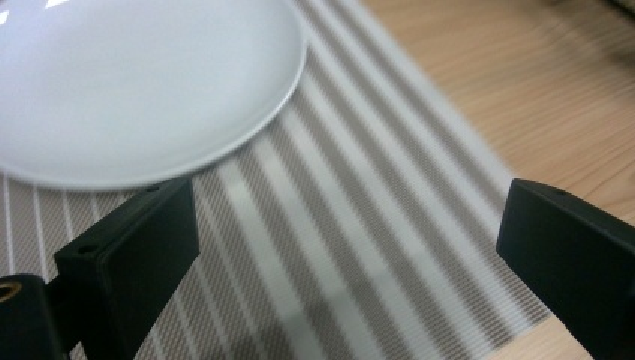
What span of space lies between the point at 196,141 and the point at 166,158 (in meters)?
0.018

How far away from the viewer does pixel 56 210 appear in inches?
6.40

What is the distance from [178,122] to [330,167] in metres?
0.093

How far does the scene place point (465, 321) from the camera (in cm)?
14.7

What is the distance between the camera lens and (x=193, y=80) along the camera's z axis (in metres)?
0.207

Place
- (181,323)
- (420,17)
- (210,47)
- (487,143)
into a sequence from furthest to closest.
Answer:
(420,17) → (210,47) → (487,143) → (181,323)

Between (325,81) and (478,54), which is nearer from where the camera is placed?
(325,81)

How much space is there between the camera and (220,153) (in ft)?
0.534

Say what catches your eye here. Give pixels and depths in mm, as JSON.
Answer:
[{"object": "plate", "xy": [135, 83], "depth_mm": 203}, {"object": "mat", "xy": [345, 225], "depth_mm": 167}]

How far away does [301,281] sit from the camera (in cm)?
15.2

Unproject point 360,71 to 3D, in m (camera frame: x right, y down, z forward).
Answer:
(0.029, -0.074, 0.221)

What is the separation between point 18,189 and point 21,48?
4.05 inches

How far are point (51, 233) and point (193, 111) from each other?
0.311 ft

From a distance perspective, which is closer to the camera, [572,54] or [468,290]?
[468,290]

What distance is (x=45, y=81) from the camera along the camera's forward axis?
7.84 inches

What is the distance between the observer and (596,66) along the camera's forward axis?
235mm

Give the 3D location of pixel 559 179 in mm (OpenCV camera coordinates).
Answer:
(140, -1, 187)

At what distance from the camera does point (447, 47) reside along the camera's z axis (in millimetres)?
238
